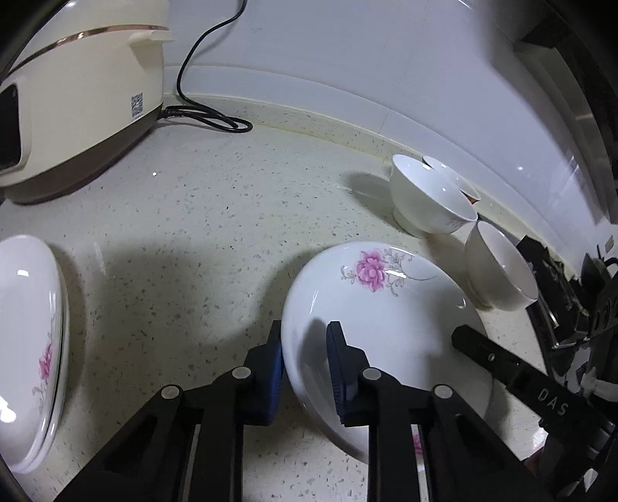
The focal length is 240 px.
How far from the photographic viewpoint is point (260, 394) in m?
0.072

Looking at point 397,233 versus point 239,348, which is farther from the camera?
point 397,233

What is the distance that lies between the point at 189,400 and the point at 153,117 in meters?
0.289

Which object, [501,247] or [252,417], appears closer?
[252,417]

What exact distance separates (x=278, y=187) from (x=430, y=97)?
31.9 cm

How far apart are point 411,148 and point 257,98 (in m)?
0.276

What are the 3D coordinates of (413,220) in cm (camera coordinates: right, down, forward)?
(10.6, -4.4, 21.7)

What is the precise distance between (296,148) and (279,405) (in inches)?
11.31

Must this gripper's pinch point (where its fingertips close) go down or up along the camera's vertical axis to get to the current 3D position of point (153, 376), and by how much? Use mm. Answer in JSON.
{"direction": "down", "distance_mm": 19}

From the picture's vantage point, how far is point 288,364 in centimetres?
9.7

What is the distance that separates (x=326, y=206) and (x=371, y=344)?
13.0 centimetres

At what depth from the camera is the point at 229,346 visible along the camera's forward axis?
111 millimetres

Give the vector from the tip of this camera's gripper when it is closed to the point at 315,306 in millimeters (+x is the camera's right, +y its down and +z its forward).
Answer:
(6, -11, 2)

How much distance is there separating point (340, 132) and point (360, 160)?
65 millimetres

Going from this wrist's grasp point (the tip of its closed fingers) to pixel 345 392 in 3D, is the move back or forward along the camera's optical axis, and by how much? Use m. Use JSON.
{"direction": "back", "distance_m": 0.057}

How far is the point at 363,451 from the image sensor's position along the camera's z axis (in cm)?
7.2

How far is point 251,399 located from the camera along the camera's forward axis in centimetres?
7.0

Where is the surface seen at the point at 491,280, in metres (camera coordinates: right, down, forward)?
(0.172, 0.015, 0.172)

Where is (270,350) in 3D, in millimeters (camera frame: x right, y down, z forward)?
(-15, 36, 95)

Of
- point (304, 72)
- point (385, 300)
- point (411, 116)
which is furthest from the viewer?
point (411, 116)

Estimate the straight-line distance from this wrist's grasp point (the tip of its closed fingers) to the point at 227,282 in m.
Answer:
0.052

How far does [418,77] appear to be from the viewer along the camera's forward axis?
259 mm

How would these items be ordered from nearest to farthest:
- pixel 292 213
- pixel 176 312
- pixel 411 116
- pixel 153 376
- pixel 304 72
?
1. pixel 153 376
2. pixel 176 312
3. pixel 292 213
4. pixel 304 72
5. pixel 411 116

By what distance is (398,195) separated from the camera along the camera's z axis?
0.212 m

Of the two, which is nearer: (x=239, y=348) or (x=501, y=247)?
(x=239, y=348)

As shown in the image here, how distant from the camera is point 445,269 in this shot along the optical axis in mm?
212

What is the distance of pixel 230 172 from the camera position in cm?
21.2
